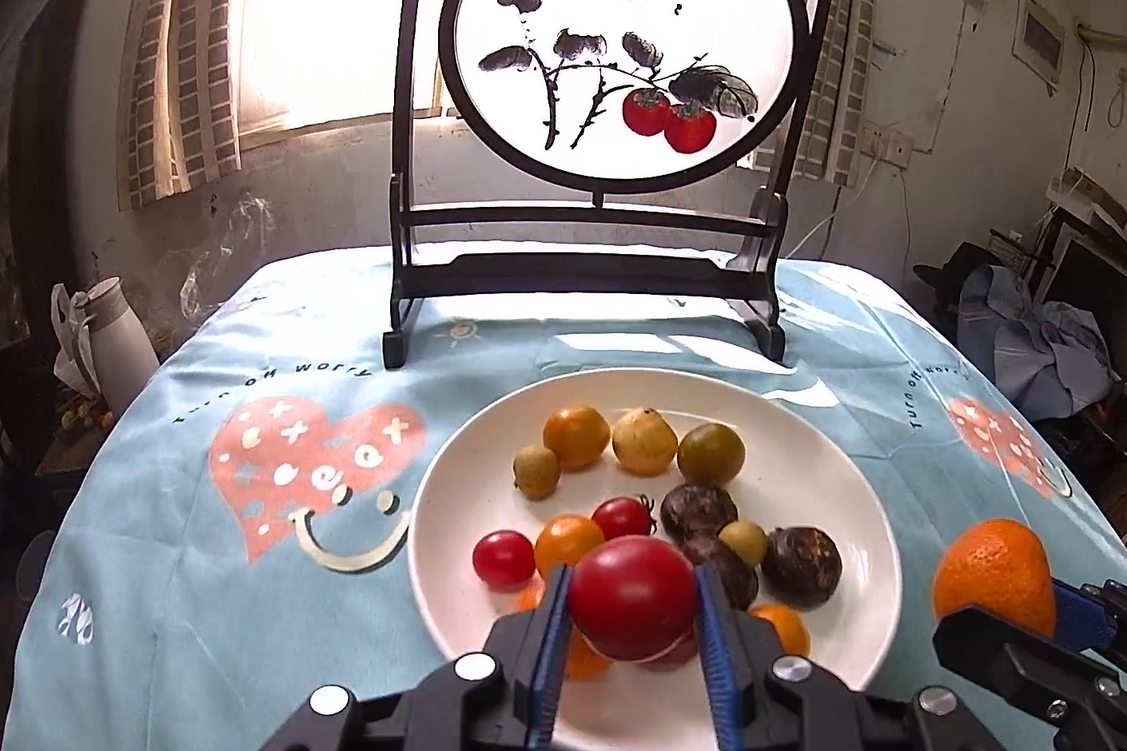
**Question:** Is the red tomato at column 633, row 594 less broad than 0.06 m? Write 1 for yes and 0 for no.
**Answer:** 1

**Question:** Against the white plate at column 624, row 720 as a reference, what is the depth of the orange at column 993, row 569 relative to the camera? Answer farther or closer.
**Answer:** Closer

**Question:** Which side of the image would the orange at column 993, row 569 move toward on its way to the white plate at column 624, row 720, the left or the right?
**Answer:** Left

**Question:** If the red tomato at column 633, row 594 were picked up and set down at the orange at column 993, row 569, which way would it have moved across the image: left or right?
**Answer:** Right

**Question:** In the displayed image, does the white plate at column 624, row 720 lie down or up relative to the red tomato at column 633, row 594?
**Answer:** Down

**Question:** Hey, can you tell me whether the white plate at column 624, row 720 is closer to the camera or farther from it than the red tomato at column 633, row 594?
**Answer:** Farther

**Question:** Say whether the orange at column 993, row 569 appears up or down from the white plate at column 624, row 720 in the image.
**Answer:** Up

